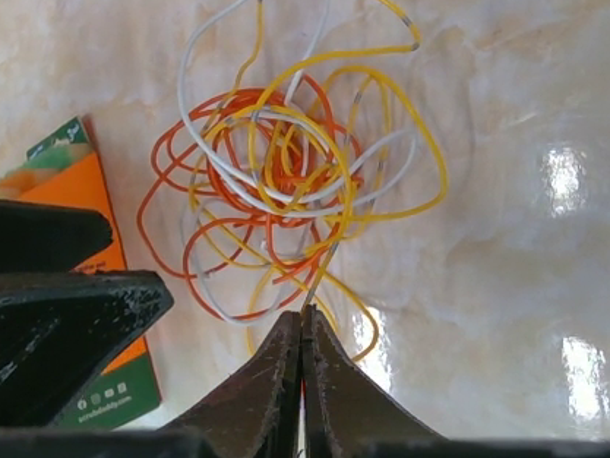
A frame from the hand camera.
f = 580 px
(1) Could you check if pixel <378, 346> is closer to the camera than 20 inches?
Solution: Yes
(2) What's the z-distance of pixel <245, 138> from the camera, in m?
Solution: Approx. 0.236 metres
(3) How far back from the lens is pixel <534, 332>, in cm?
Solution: Approx. 18.4 centimetres
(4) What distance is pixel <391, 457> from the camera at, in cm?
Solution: Approx. 3.3 centimetres
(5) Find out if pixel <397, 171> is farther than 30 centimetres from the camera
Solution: No
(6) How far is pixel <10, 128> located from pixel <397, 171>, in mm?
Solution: Approx. 266 millimetres
